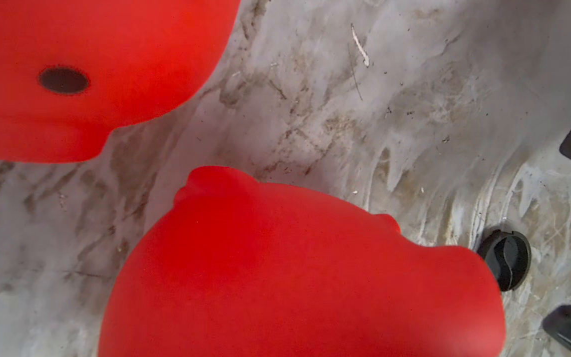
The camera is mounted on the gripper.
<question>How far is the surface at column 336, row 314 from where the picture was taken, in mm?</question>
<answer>76 mm</answer>
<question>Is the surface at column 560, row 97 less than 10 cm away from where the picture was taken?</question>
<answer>no</answer>
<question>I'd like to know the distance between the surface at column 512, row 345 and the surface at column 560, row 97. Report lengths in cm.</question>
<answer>14.5 cm</answer>
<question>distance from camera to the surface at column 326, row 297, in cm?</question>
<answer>7.7 cm</answer>
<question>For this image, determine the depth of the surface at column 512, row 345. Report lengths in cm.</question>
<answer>22.0 cm</answer>
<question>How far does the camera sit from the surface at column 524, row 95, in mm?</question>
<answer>199 mm</answer>
